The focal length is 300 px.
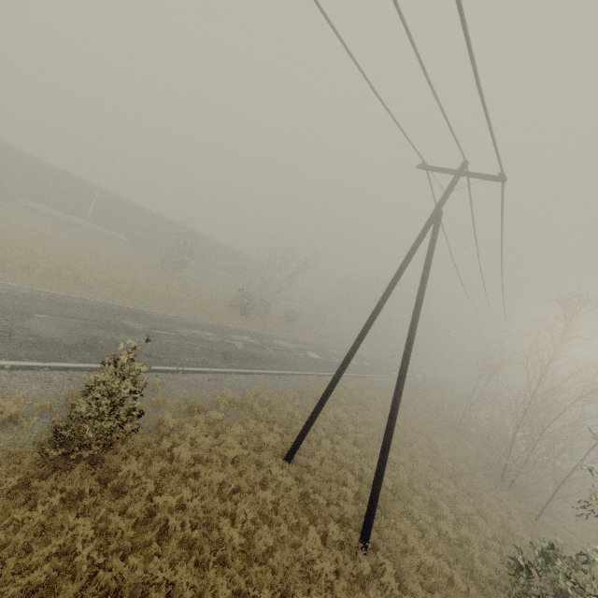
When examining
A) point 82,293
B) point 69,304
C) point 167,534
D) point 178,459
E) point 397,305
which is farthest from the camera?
point 397,305

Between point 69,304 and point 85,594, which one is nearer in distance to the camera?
point 85,594

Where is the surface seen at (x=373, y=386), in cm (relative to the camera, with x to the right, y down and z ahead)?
(705, 829, 2838)

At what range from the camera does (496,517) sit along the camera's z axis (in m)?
14.4

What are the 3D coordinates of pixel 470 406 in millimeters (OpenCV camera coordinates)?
(15053, 9475, 26250)

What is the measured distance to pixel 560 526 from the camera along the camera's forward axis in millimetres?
17281

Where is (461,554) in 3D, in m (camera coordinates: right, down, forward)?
(5.69, 8.97, 10.50)

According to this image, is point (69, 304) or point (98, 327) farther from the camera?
point (69, 304)

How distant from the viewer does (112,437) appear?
801 centimetres

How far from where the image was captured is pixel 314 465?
1177 centimetres

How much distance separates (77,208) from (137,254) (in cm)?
706

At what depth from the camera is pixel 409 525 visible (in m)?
10.6

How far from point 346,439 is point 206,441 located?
7.93m

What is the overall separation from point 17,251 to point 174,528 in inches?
792

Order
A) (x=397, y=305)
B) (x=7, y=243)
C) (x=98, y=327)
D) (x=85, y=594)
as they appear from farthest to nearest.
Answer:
(x=397, y=305), (x=7, y=243), (x=98, y=327), (x=85, y=594)

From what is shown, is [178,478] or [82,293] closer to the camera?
[178,478]

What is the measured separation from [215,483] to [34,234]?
26.3m

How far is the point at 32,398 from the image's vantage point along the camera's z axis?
861 cm

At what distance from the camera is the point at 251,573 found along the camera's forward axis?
6.76 m

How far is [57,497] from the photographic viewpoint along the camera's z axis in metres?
6.25

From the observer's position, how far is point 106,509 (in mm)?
6496
